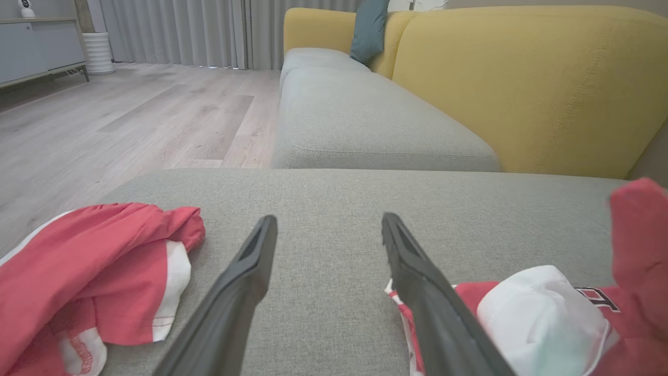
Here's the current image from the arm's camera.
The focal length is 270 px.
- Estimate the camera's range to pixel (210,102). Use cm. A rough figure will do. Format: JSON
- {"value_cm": 201}
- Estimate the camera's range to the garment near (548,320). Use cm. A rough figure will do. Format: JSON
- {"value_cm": 15}
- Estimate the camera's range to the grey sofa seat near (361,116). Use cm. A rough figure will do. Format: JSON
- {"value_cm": 72}
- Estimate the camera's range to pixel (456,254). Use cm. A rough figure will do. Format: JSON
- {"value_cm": 27}
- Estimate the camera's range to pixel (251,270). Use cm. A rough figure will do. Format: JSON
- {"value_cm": 8}
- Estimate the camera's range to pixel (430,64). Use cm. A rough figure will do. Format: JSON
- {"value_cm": 115}
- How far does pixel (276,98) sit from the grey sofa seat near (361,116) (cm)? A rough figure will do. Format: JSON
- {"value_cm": 174}
